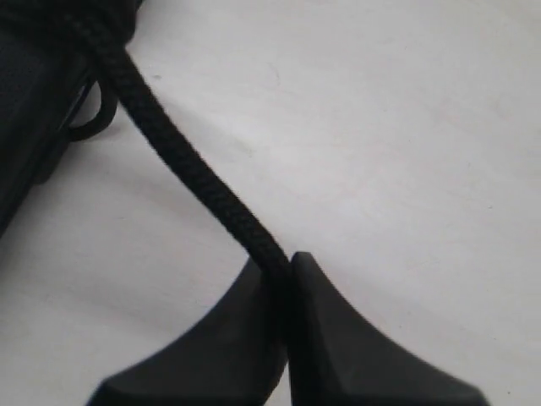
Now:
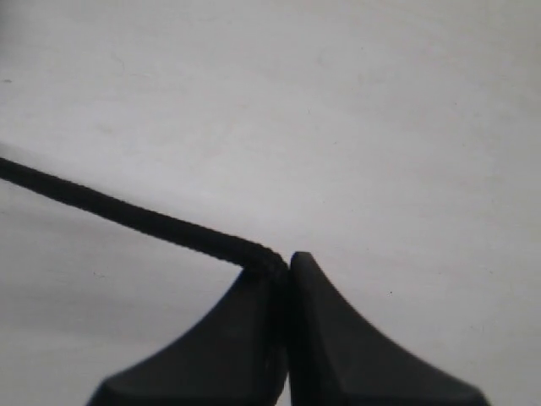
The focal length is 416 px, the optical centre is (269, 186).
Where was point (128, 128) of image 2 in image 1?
[282, 152]
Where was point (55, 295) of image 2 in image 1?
[166, 318]
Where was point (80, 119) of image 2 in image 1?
[235, 134]
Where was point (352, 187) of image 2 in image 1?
[510, 268]
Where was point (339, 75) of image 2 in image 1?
[529, 133]
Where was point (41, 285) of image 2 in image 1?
[155, 305]
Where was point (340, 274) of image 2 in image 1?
[468, 366]
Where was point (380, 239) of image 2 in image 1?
[525, 336]
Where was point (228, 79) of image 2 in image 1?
[402, 115]
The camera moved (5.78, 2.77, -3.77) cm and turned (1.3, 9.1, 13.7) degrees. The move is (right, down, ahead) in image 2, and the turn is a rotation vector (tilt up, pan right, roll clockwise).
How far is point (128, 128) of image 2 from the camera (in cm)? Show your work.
Match in image 1: (282, 152)
Lens distortion: small
Corrected for the turn = (282, 152) rotated by (-1.3, -9.1, -13.7) degrees = (209, 167)
Disparity in x = 209 - 128 = 81 px
Pixels from centre = 209 - 269 = -60 px
Depth = (focal length × move right - pixels from centre × move ahead) / disparity = (416 × 5.78 - (-60) × (-3.77)) / 81 = (2404.48 - 226.2) / 81 = 2178.28 / 81 = 26.9 cm
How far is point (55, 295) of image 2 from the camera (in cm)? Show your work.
Match in image 1: (166, 318)
Lens distortion: small
Corrected for the turn = (166, 318) rotated by (-1.3, -9.1, -13.7) degrees = (130, 365)
Disparity in x = 130 - 55 = 75 px
Pixels from centre = 130 - 269 = -139 px
Depth = (focal length × move right - pixels from centre × move ahead) / disparity = (416 × 5.78 - (-139) × (-3.77)) / 75 = (2404.48 - 524.03) / 75 = 1880.45 / 75 = 25.1 cm
